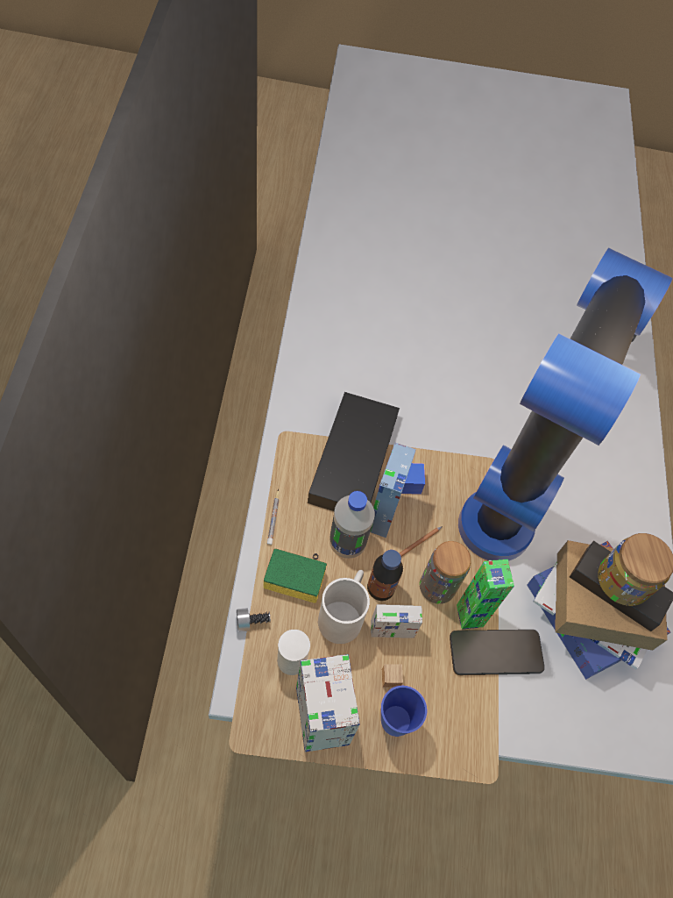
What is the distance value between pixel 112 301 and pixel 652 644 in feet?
3.29

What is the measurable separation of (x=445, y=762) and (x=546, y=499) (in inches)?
17.42

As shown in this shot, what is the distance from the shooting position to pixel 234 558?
231.5 centimetres

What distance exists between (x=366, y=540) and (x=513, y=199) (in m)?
0.98

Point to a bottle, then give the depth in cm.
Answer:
(351, 525), 134.7 cm

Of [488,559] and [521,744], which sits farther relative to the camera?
[488,559]

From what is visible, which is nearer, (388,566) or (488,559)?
(388,566)

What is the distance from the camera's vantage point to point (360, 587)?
131.7 cm

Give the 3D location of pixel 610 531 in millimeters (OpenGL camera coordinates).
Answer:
(506, -153, -1523)

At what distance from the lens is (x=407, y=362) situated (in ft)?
5.50

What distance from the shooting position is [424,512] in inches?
59.41

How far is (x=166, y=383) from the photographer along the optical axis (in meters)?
1.68

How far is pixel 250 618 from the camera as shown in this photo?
1355 millimetres

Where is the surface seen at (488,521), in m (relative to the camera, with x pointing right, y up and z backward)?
(0.263, -0.125, -1.425)

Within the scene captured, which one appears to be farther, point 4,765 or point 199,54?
point 4,765

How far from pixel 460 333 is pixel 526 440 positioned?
1.986ft

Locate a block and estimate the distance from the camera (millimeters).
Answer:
(414,480), 1493 millimeters

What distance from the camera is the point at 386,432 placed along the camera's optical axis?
60.53 inches

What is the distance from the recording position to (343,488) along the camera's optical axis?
147.1 cm
